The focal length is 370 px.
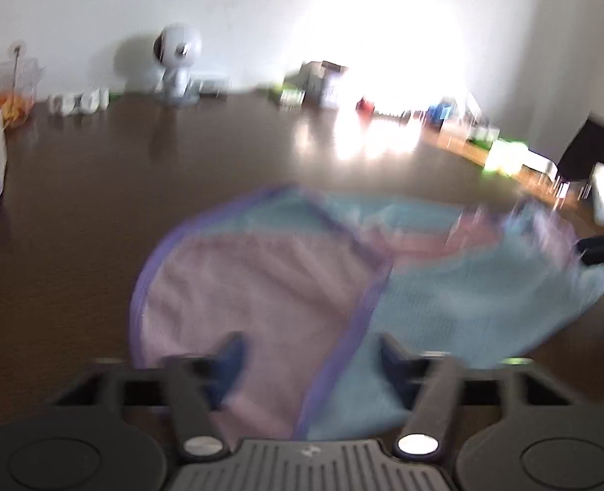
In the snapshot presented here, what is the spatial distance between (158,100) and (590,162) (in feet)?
3.76

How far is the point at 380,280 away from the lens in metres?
0.28

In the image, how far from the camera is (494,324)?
0.843 ft

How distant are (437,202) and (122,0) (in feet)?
1.99

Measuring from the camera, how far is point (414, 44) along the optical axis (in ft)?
2.47

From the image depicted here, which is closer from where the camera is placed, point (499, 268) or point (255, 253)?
point (255, 253)

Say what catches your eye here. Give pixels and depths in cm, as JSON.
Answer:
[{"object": "dark wooden table", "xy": [67, 260], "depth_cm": 23.4}]

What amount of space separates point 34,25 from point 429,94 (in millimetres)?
900

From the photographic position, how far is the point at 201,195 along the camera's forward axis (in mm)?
334

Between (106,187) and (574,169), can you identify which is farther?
(574,169)

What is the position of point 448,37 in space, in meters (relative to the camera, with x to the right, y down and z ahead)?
(0.360, -0.520, 0.766)

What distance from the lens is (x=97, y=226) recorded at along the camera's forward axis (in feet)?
0.89

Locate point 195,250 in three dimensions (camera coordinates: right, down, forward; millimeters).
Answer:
(-79, 4, 268)

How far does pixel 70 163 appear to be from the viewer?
1.127 ft

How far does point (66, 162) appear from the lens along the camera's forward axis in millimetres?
343

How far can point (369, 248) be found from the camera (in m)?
0.30

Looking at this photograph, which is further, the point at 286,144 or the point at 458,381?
the point at 286,144

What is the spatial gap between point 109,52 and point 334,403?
0.66 m
